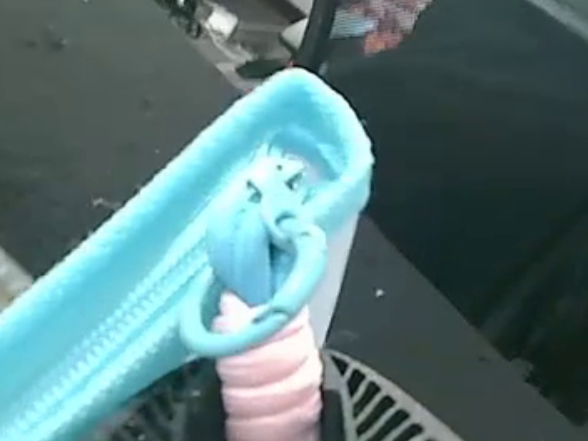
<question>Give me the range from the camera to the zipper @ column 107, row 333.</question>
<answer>121 millimeters</answer>
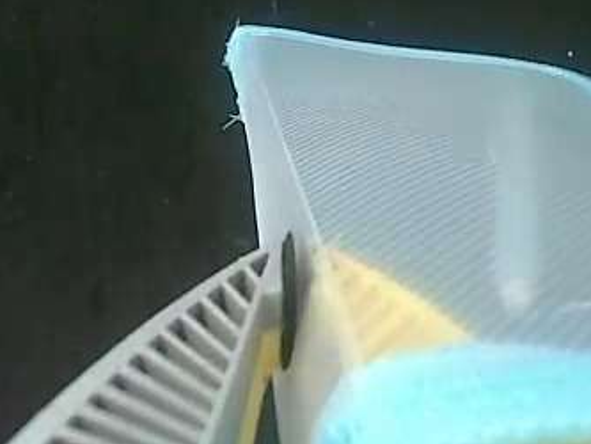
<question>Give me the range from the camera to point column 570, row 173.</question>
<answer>264 millimeters</answer>
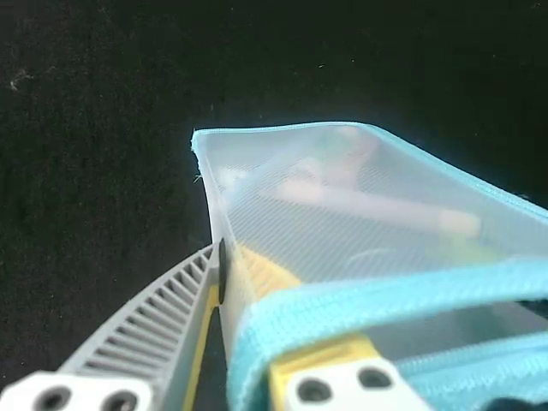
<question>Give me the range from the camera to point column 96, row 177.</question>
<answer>304 millimeters</answer>
